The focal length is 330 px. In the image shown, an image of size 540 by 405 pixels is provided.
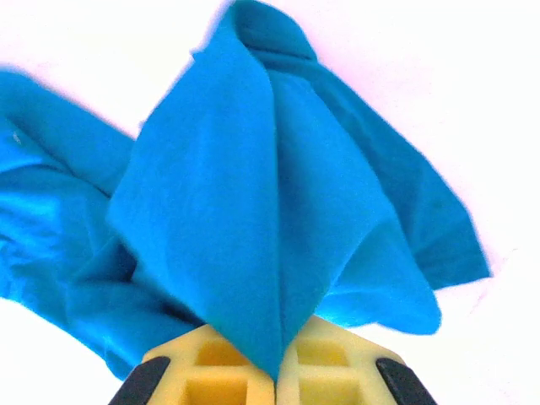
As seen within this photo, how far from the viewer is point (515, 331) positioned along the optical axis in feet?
0.710

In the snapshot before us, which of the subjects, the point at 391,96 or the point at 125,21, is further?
the point at 125,21

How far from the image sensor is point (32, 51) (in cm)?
28.7

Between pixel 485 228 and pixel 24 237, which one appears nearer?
pixel 485 228

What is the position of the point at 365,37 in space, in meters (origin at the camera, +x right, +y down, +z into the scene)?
(0.067, -0.114, 0.227)

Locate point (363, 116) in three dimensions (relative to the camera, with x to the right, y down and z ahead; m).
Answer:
(0.063, -0.057, 0.219)

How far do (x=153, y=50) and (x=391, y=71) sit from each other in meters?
0.181

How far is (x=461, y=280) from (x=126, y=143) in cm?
26.6

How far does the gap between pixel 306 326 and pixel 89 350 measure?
28.7 centimetres

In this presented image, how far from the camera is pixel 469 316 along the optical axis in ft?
0.728

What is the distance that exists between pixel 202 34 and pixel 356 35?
115 mm

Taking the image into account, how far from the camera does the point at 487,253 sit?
21.8 centimetres

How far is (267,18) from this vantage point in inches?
9.07

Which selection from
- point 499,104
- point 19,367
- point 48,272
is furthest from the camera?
point 19,367

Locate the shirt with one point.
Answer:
(253, 194)

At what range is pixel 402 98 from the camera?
0.735ft

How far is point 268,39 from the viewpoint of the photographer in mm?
229

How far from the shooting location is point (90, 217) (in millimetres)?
257
